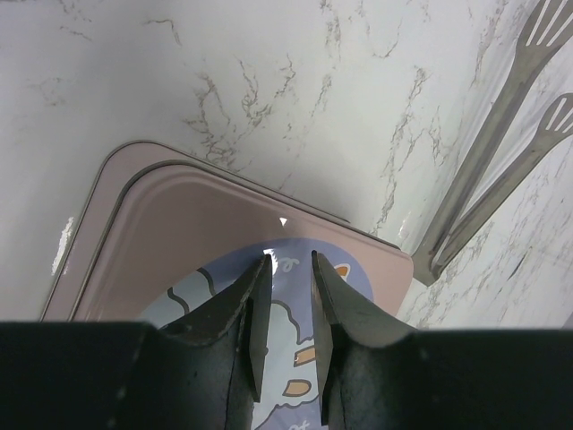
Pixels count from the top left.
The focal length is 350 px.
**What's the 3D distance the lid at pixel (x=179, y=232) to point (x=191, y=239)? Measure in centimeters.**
0.5 cm

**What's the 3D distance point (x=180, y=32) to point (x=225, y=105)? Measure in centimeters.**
3.8 cm

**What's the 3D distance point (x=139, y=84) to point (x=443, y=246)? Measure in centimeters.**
27.6 cm

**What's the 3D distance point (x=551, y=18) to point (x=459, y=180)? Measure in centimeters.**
14.6 cm

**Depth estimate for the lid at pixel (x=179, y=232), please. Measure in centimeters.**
12.5 cm

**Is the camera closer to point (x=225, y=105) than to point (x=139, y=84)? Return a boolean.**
false

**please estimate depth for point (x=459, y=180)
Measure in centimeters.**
30.9 cm

